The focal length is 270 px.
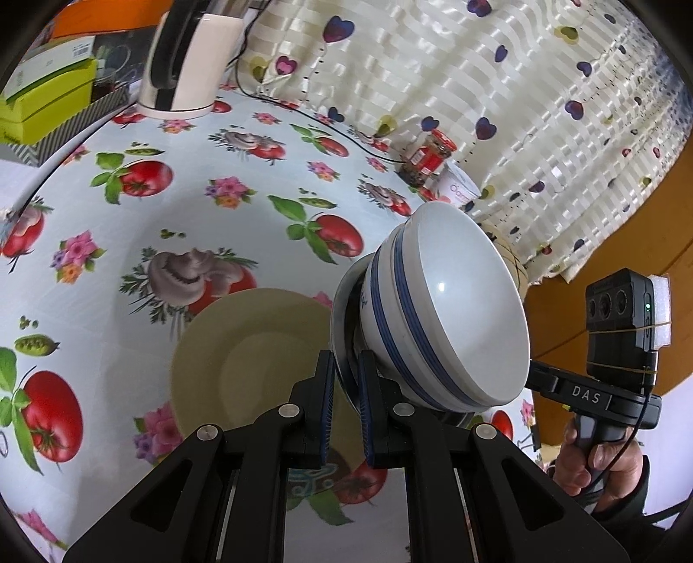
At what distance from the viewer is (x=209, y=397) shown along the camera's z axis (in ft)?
0.458

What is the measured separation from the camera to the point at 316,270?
27.2cm

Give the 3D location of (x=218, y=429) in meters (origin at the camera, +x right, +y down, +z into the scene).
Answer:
(-0.038, 0.042, 0.066)

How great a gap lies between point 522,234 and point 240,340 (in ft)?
3.607

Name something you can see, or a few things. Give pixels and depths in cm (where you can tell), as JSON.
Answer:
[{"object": "beige plate", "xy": [251, 359], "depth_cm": 17.0}, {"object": "electric kettle", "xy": [182, 60]}, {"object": "steel plate", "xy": [341, 312], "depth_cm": 13.6}, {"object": "red-lidded jar", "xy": [427, 157], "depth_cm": 48.3}]

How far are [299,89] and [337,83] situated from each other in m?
0.084

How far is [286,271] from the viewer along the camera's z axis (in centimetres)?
25.2

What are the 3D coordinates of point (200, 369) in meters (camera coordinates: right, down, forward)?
(-0.090, 0.049, 0.143)

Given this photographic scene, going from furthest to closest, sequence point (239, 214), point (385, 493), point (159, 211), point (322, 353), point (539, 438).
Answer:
1. point (539, 438)
2. point (239, 214)
3. point (159, 211)
4. point (385, 493)
5. point (322, 353)

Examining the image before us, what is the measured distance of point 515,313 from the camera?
0.491 feet

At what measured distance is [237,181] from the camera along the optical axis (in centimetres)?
27.9

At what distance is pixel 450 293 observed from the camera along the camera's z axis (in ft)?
0.540

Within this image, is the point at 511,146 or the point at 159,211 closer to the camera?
the point at 159,211

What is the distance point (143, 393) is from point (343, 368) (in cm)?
14.2

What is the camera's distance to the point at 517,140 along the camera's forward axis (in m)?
0.473

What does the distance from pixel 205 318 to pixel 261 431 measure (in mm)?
116

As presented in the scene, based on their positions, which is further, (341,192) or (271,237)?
(341,192)

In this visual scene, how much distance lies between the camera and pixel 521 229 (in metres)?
0.869
